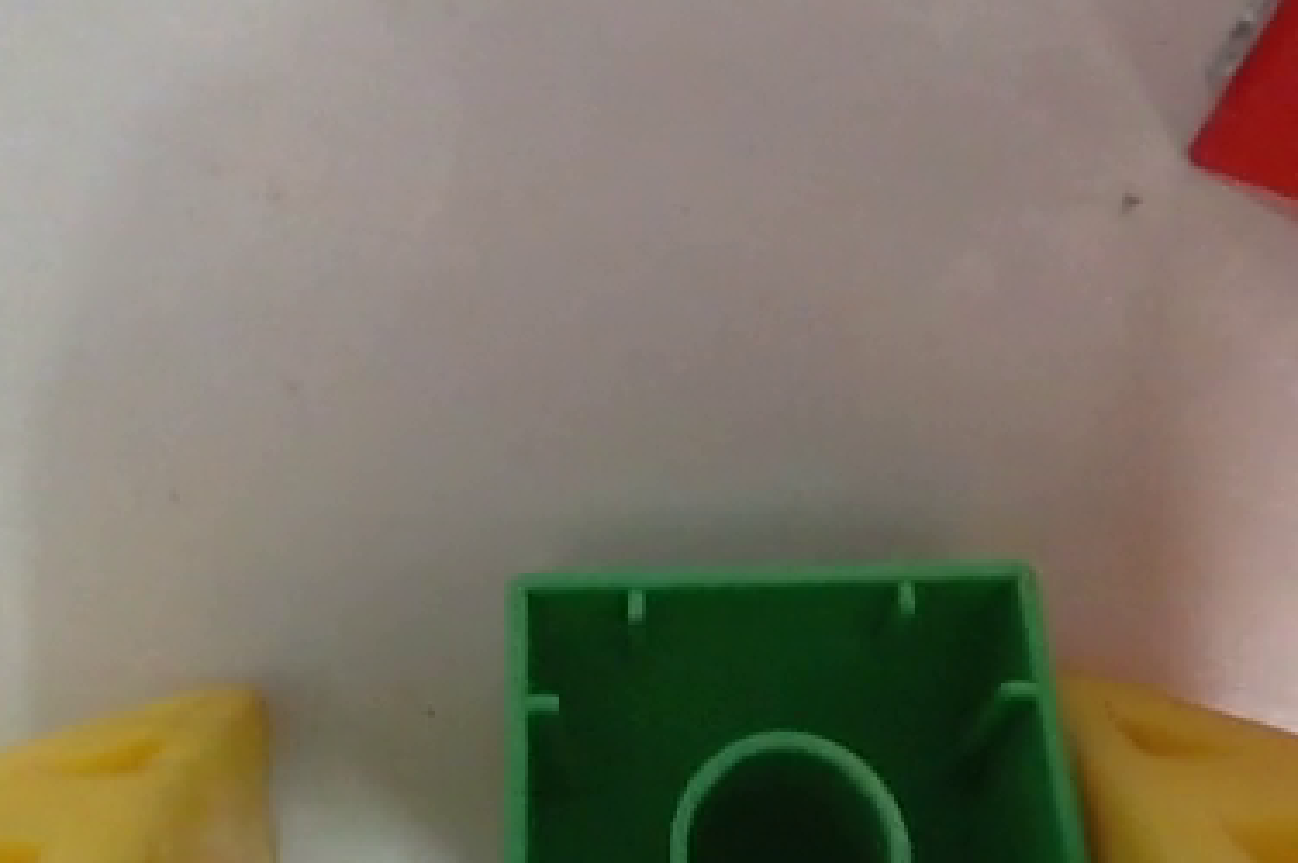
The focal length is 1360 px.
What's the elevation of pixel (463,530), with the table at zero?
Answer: About 0.0 centimetres.
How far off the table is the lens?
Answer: About 8.4 centimetres.
